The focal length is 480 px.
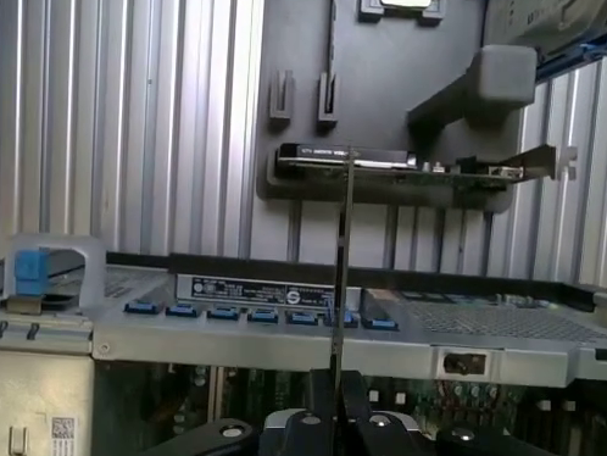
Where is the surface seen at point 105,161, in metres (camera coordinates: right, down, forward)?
(-0.155, -0.052, 0.372)

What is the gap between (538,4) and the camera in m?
0.309

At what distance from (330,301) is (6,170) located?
27.2 centimetres

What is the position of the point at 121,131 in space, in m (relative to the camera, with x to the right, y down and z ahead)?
(-0.142, -0.075, 0.373)

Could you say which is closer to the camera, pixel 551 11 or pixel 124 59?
pixel 551 11

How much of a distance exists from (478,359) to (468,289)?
0.537 ft

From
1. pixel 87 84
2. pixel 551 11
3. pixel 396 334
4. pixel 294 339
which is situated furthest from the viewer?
pixel 87 84

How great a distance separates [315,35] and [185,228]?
0.181m

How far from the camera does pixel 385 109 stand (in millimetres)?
382

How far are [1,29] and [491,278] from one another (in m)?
0.427

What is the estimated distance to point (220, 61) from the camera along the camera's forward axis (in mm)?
377

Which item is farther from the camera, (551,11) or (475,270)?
(475,270)

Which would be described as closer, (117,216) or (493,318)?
(493,318)

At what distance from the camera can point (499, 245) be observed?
39.5 centimetres

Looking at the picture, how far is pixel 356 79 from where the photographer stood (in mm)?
380

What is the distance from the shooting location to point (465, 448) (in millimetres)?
96

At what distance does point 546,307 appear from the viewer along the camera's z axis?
34.9 cm

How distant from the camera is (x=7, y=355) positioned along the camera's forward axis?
21.3cm

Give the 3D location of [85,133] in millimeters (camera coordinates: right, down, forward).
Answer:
(-169, -73, 371)

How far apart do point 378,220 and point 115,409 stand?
0.774ft

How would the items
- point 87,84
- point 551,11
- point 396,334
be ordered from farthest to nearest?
point 87,84
point 551,11
point 396,334

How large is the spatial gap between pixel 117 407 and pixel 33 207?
0.193 metres

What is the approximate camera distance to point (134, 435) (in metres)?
0.298
